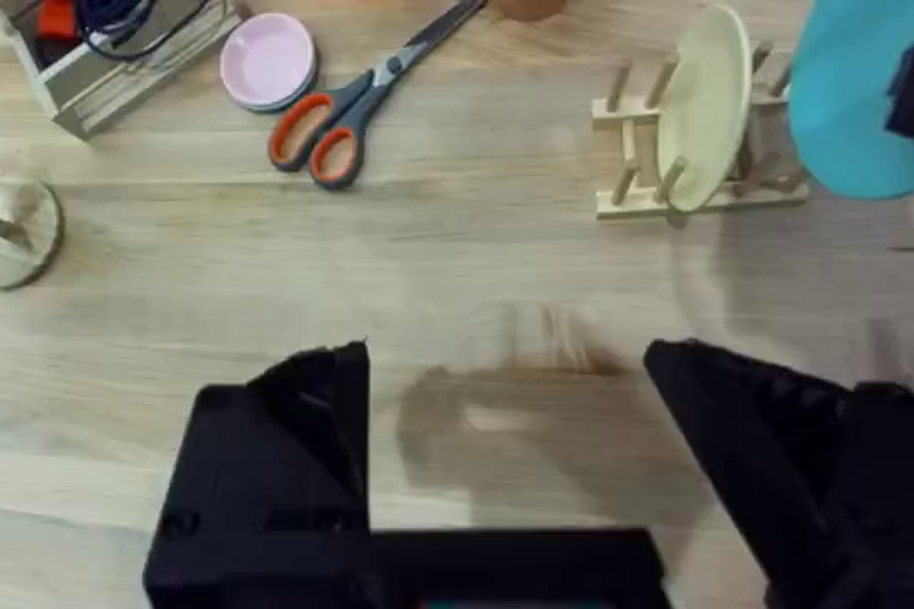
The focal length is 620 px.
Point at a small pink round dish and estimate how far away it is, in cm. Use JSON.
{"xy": [268, 61], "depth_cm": 49.9}
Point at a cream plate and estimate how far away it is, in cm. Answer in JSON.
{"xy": [708, 107], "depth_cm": 35.1}
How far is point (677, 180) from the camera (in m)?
0.377
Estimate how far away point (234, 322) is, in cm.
47.7
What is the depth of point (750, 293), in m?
0.398
